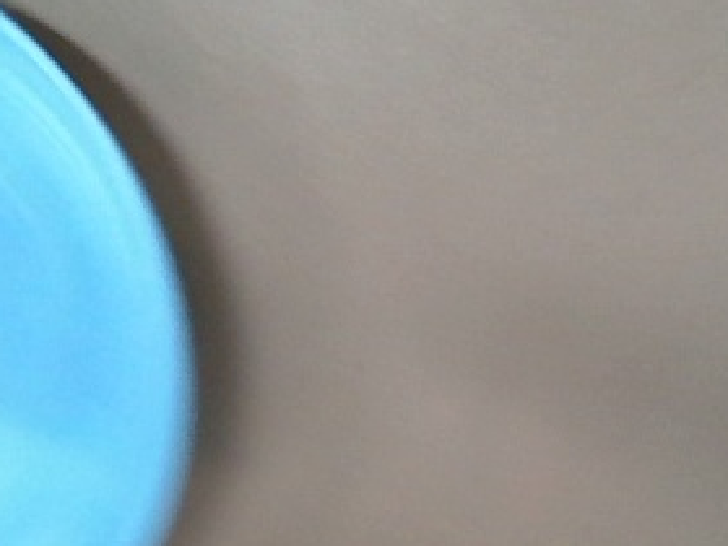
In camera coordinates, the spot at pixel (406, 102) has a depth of 0.25 m.
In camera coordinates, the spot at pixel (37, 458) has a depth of 0.28 m.
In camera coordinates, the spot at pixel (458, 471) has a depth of 0.26 m.
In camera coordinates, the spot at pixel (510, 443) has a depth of 0.26 m.
